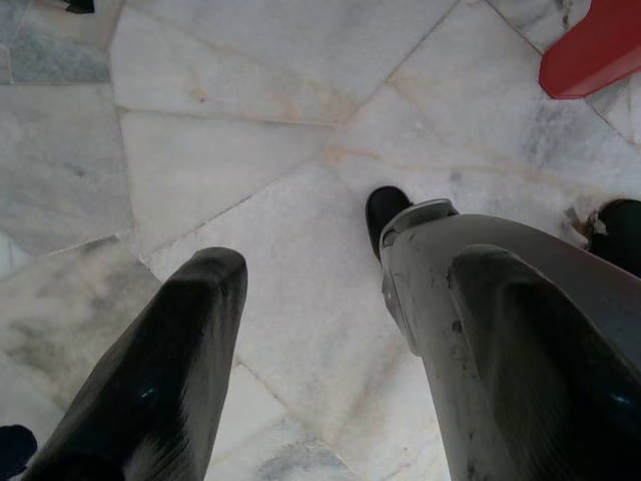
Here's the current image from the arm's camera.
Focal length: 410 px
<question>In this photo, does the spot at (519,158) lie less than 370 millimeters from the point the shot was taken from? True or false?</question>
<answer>False.</answer>
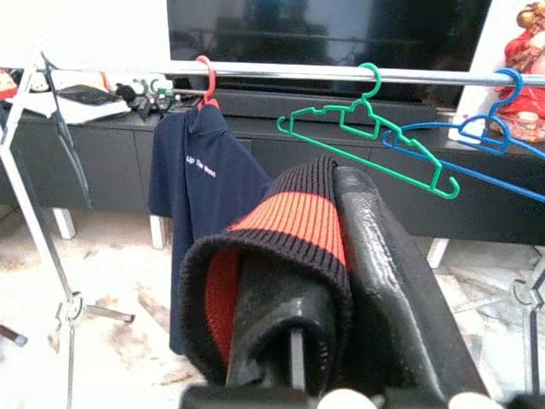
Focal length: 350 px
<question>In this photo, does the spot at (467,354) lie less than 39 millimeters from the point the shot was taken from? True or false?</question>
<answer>False.</answer>
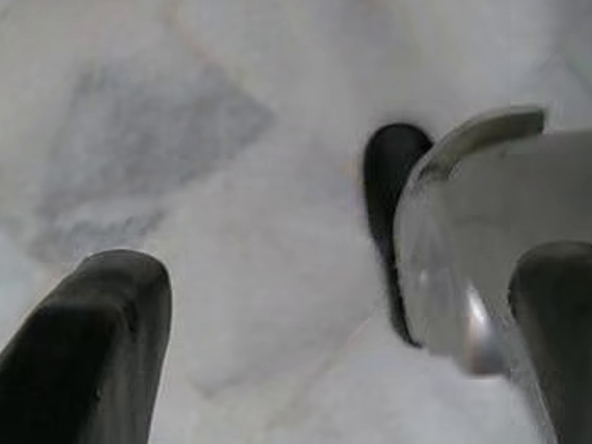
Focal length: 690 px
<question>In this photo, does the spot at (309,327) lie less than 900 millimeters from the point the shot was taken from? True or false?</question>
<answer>True.</answer>
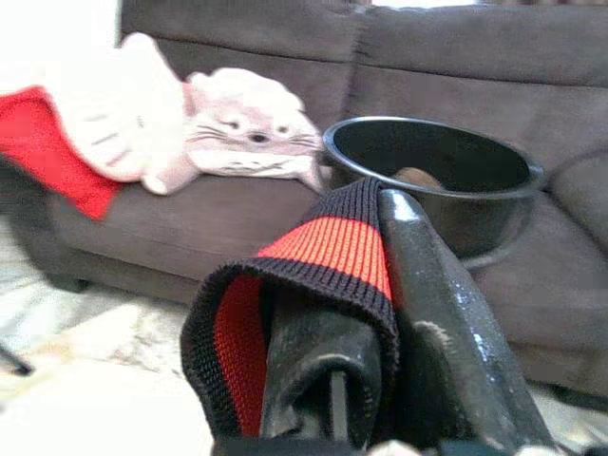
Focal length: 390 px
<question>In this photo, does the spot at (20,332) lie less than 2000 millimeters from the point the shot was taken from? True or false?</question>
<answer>True.</answer>
